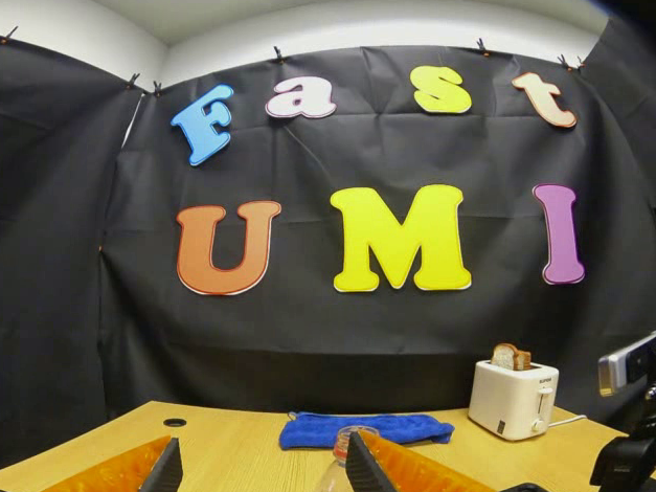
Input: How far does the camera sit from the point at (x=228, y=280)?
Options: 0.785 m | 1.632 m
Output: 0.785 m
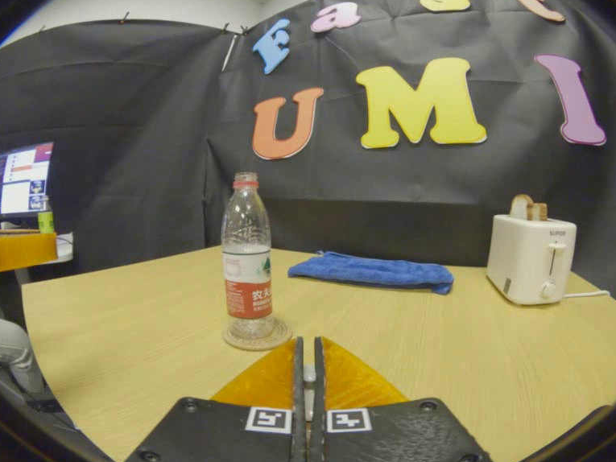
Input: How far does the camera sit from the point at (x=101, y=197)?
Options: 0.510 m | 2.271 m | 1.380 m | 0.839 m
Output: 0.839 m
